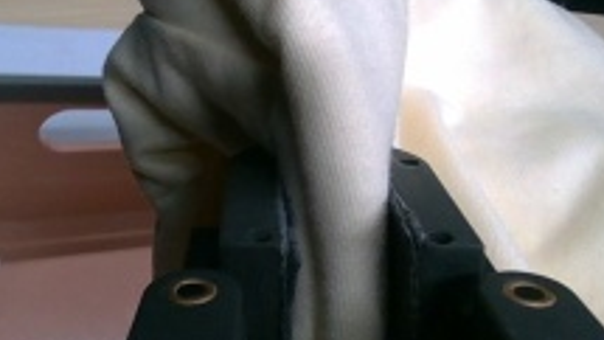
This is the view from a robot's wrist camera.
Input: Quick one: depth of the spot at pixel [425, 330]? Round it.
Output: 8 centimeters
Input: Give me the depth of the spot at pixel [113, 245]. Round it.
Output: 29 centimeters
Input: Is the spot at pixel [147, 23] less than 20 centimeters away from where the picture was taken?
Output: yes
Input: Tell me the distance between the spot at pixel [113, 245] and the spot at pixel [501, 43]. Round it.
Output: 20 centimeters
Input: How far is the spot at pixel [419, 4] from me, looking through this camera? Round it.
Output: 15 centimeters
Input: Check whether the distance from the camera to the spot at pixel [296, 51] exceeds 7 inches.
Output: no
